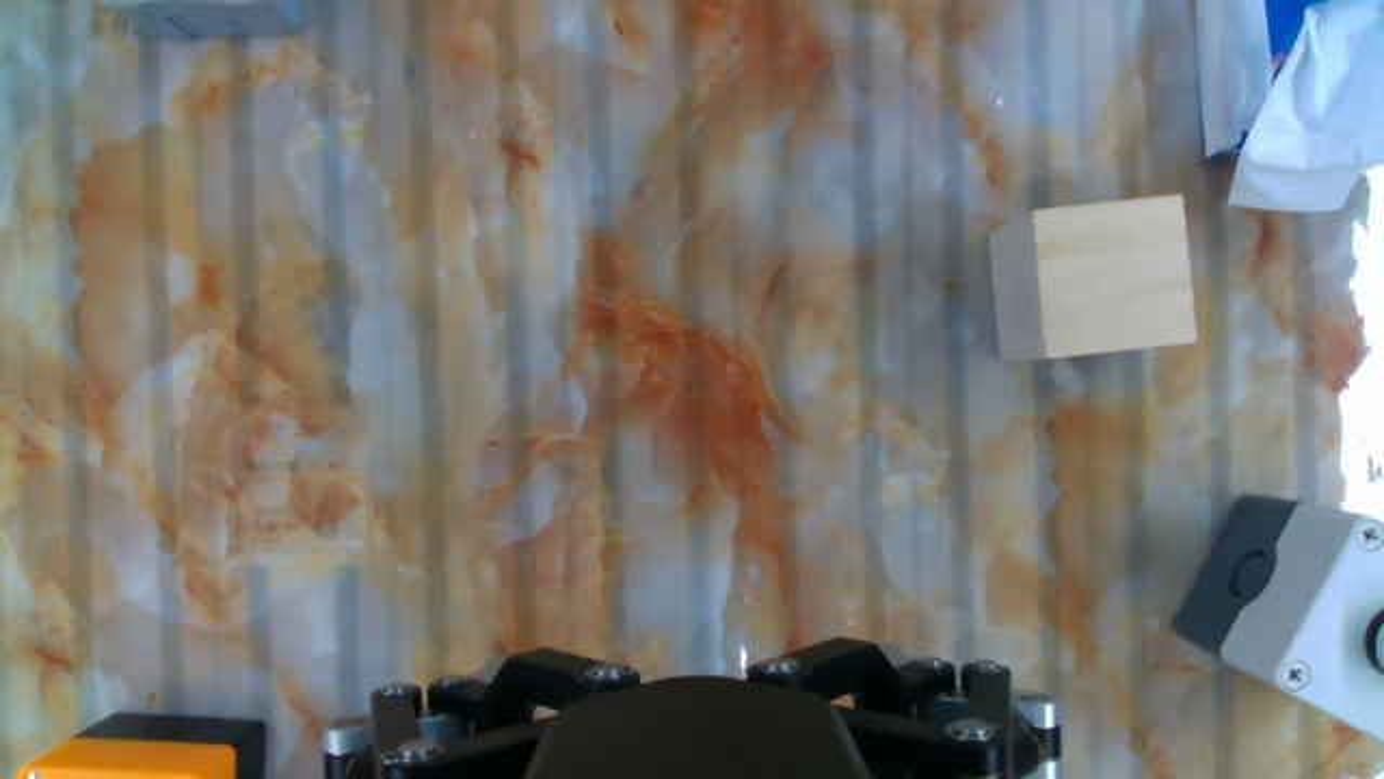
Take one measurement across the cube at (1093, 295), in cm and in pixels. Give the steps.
Physical span ~ 5.8 cm
Edge pixels: (1084, 206), (1099, 351)
Span in pixels = sqrt((1099 - 1084)**2 + (351 - 206)**2) = 146 px
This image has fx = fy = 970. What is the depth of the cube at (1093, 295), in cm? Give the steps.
Distance = focal length * physical span / span in pixels = 970 * 5.8 / 146 = 38.5 cm
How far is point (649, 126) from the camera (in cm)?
44.4
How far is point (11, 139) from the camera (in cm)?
44.0
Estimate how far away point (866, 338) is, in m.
0.45
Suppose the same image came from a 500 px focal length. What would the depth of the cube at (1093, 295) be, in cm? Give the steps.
Distance = focal length * physical span / span in pixels = 500 * 5.8 / 146 = 19.9 cm
